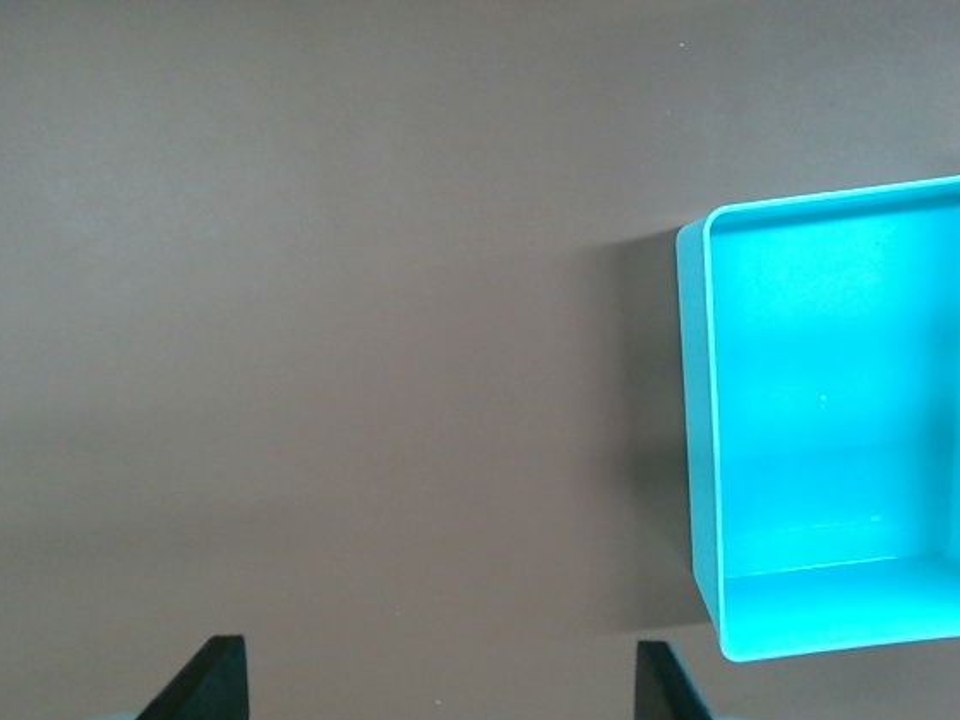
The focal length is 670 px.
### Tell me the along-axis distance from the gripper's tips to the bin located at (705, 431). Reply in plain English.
Roughly 0.301 meters.

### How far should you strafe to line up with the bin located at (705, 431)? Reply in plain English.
0.163 meters right.

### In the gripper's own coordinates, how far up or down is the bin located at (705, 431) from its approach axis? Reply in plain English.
Offset is 0.013 meters up.

